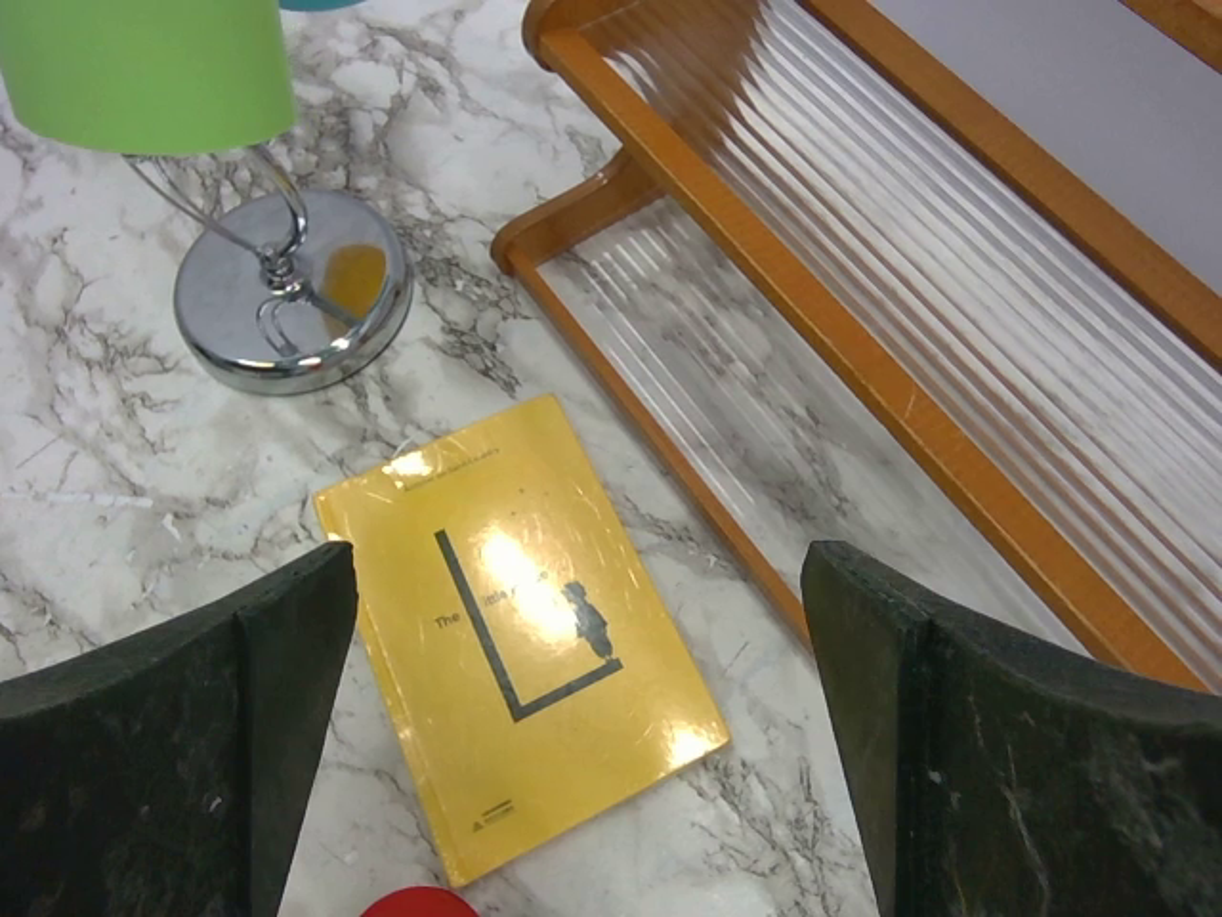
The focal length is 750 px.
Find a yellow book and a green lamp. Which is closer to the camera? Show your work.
Yellow book: pixel (516, 631), depth ≈ 38.6 cm
Green lamp: pixel (153, 69), depth ≈ 21.4 cm
Compare the depths: 21.4 < 38.6
Answer: green lamp
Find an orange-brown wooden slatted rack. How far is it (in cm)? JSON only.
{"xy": [898, 249], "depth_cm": 49.7}
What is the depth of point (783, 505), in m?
0.428
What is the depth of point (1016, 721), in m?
0.074
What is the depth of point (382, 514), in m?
0.412
